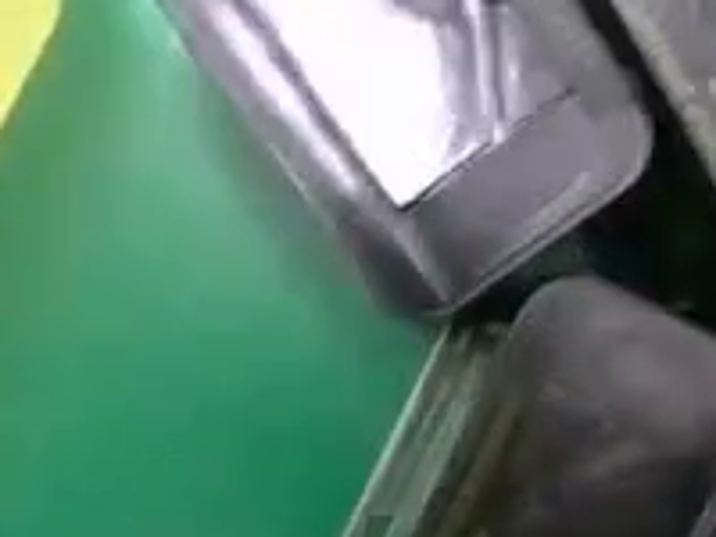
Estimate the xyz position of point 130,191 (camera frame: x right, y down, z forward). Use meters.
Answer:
(-0.035, -0.012, 0.194)

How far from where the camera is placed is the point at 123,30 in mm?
195

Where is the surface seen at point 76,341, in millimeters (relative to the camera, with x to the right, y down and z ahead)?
(-45, 12, 194)

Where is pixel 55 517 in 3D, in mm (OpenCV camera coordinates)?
(-49, 41, 194)

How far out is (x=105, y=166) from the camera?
0.639 ft

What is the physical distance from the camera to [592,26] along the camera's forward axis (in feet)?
0.38

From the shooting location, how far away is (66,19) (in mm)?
194

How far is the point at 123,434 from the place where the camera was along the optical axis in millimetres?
194

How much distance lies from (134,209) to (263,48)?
3.48 inches

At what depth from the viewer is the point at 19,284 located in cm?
19.5

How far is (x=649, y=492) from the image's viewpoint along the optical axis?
108 millimetres

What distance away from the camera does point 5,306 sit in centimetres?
19.5

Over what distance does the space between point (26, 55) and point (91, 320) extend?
1.63 inches

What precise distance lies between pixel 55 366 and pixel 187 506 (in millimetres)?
31

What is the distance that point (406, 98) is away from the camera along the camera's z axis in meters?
0.11

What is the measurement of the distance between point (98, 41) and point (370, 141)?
0.10 m
